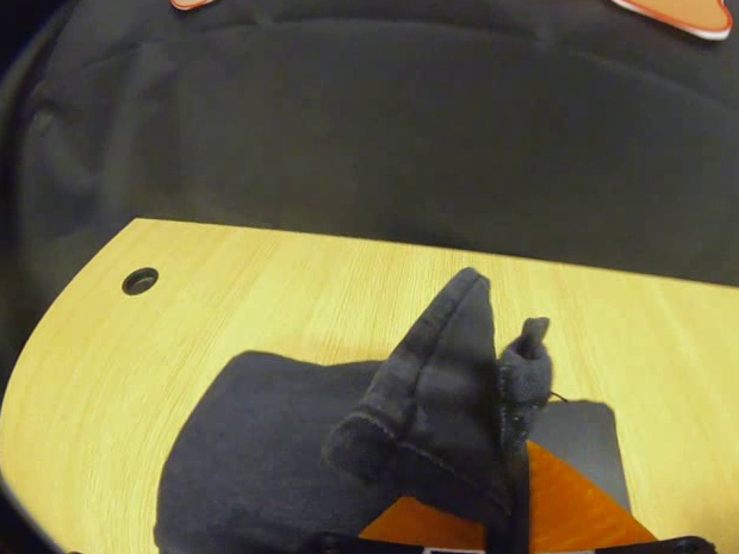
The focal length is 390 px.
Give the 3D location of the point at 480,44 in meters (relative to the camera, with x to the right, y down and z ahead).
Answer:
(0.087, -0.271, 0.313)

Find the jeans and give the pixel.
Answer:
(439, 405)

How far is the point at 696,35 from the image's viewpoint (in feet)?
0.651

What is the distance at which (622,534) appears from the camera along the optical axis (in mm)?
59

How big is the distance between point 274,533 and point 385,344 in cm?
23.3

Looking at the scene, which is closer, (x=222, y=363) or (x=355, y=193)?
(x=222, y=363)

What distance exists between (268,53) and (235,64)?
76 mm

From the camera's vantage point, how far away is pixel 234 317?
16.35 inches

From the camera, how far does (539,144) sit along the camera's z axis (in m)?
0.371

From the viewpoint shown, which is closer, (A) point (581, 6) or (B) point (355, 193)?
(A) point (581, 6)

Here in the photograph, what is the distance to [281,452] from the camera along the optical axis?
0.847 feet

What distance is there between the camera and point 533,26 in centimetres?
27.7

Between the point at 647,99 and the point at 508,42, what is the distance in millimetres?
163

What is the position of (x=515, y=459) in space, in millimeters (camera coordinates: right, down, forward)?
(46, 74, 113)

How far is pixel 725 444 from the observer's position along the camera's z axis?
0.673 feet

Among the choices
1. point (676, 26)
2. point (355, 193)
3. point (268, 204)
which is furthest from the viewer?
point (268, 204)

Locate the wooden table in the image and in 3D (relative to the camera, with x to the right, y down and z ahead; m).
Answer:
(679, 398), at (0.296, 0.143, 0.266)

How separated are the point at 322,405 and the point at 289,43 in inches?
18.00

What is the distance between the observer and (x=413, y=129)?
415 millimetres
